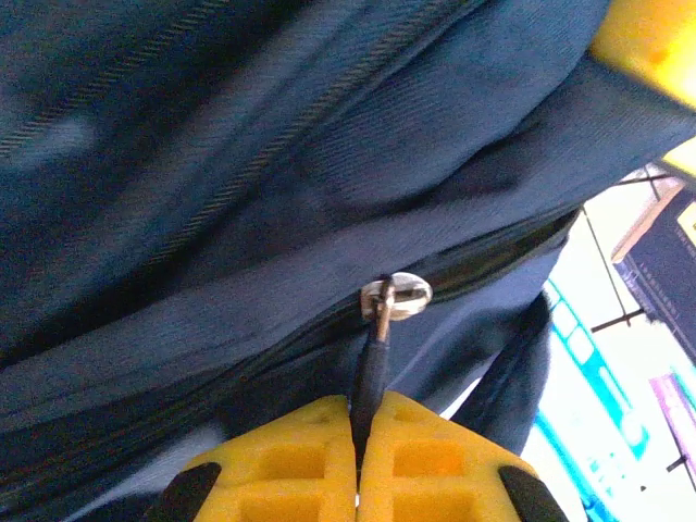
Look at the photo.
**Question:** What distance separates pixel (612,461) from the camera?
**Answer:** About 26.5 cm.

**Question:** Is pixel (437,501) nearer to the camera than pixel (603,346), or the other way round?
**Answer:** I'd say pixel (437,501).

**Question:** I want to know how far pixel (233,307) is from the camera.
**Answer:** The depth is 7.3 cm.

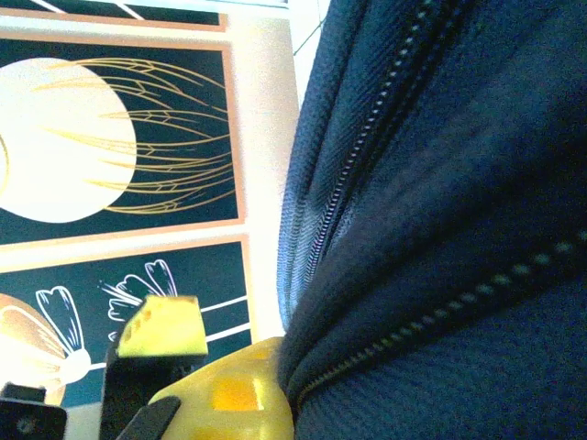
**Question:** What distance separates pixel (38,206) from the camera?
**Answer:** About 56.2 cm.

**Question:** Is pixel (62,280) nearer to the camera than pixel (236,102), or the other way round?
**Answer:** I'd say pixel (62,280).

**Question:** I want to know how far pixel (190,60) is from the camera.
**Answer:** The depth is 63.5 cm.

